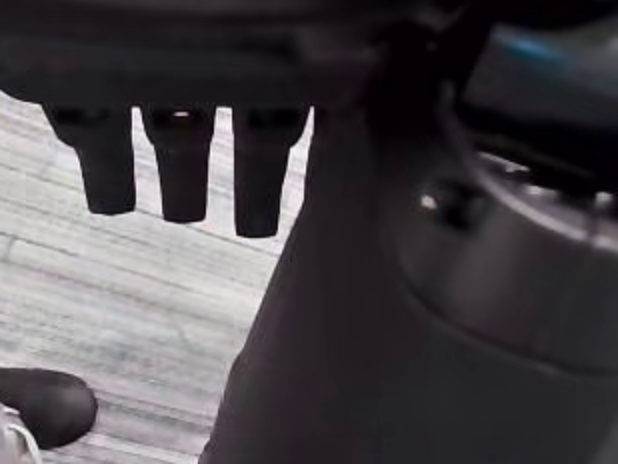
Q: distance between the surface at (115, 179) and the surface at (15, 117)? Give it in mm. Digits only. 529
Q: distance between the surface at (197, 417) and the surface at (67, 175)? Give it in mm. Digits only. 295
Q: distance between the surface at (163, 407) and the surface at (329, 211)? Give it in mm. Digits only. 614
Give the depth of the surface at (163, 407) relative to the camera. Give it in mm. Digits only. 639
